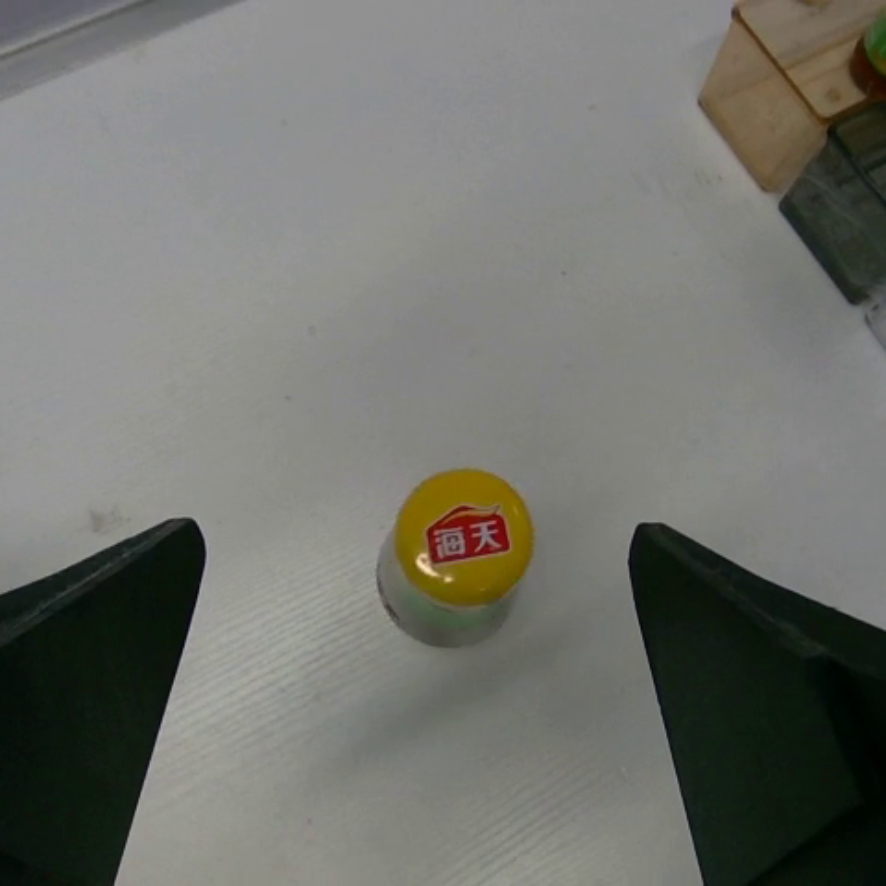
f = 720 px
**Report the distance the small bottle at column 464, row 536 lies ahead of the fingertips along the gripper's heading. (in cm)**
~0.9 cm.

